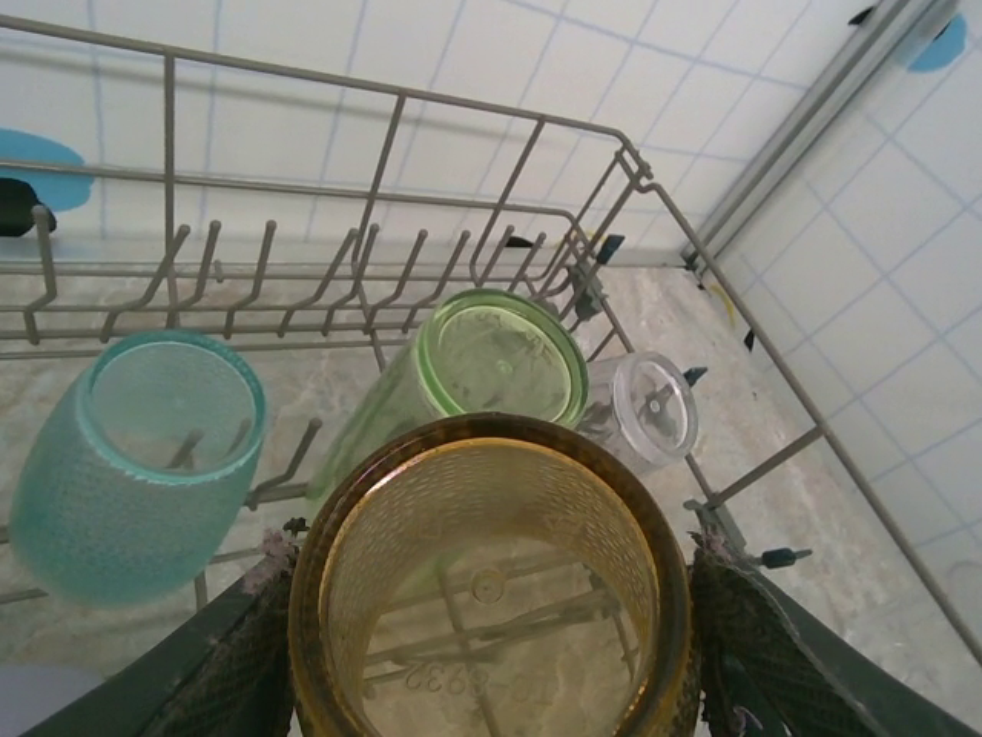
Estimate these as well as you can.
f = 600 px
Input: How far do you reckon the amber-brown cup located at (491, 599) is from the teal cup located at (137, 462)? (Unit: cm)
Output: 12.3 cm
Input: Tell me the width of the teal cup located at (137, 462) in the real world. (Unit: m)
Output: 0.066 m
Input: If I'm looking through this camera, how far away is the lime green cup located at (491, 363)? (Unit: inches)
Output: 7.7 in
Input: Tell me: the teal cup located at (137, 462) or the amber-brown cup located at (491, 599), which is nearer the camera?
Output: the amber-brown cup
